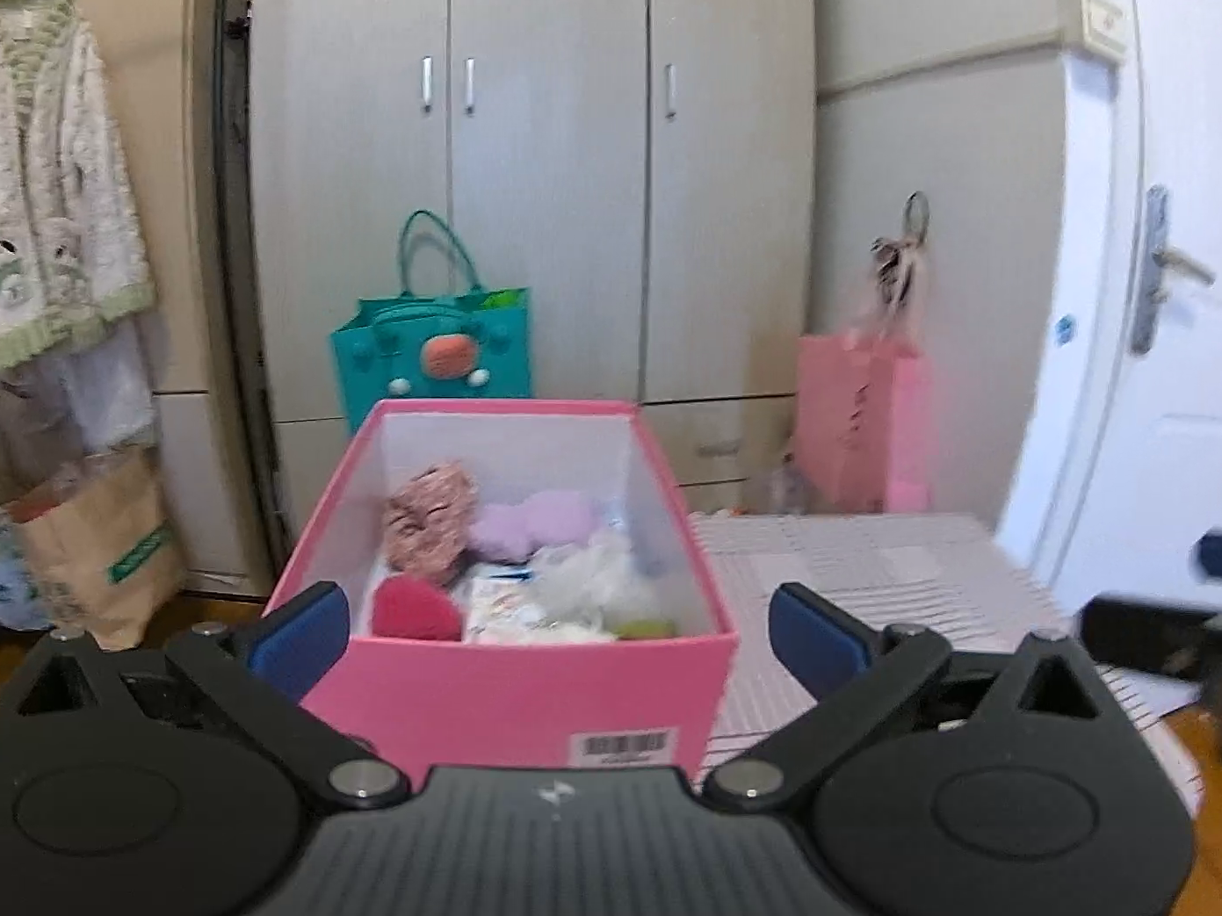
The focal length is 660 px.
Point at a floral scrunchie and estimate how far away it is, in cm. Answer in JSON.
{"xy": [428, 522], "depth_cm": 44.7}
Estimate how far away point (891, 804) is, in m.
0.049
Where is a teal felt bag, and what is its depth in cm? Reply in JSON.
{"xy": [450, 359], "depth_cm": 94.8}
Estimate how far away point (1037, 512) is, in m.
0.691
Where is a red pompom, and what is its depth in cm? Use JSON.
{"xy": [415, 609], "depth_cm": 38.6}
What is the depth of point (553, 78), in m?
1.017
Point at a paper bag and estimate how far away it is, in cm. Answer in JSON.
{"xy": [98, 544], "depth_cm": 97.7}
